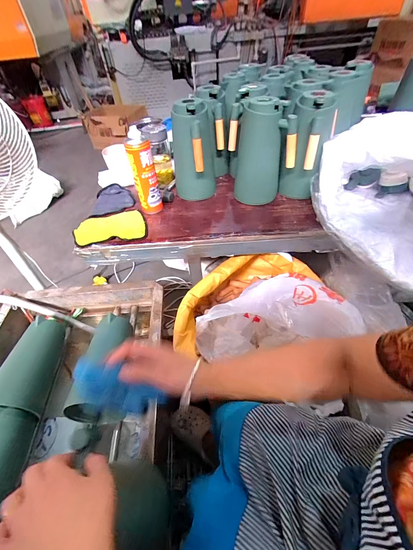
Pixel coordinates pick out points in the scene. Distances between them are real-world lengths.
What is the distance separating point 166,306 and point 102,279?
47.4cm

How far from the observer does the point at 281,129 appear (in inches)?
25.07

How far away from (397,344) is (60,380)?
37.81 inches

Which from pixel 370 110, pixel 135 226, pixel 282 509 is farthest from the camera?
pixel 370 110

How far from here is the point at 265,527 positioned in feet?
1.148

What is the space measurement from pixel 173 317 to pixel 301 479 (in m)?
1.025

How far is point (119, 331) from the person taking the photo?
678mm

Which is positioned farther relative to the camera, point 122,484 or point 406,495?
point 122,484

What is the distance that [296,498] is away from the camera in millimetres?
358

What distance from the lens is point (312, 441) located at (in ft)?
1.317

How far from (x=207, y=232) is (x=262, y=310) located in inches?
10.11

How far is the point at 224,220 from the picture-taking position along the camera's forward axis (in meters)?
0.717

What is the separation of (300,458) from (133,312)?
60.9 centimetres

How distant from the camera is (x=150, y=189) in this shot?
72.5 centimetres

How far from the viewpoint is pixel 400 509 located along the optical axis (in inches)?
7.48

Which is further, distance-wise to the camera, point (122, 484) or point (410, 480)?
point (122, 484)

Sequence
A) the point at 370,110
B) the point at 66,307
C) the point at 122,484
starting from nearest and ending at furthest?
the point at 122,484 < the point at 66,307 < the point at 370,110

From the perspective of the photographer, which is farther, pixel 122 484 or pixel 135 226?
pixel 135 226

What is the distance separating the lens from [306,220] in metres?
0.704

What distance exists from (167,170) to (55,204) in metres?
2.025

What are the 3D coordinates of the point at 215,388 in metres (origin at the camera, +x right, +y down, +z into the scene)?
(0.013, 0.158, 0.347)

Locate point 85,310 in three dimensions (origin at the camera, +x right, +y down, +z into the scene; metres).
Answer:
(-0.405, 0.119, 0.825)

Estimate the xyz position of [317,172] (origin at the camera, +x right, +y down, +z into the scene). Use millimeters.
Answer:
(310, -288, 699)
